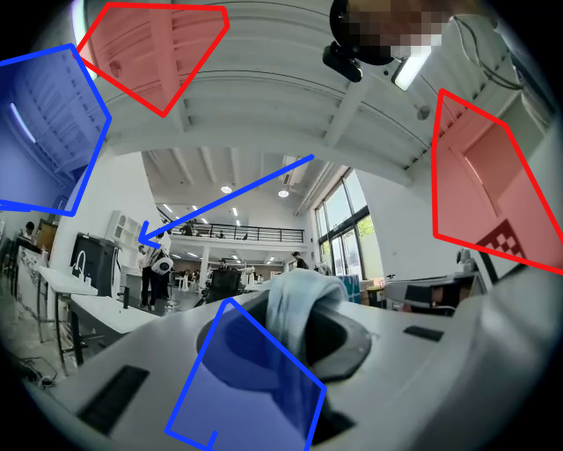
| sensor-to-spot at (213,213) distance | 7.34 m |
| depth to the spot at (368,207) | 3.27 m |
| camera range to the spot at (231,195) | 7.38 m |
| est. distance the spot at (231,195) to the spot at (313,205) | 4.73 m |
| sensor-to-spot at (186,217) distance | 7.28 m |
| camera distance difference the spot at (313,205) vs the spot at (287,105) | 5.73 m |
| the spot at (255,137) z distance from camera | 1.42 m |
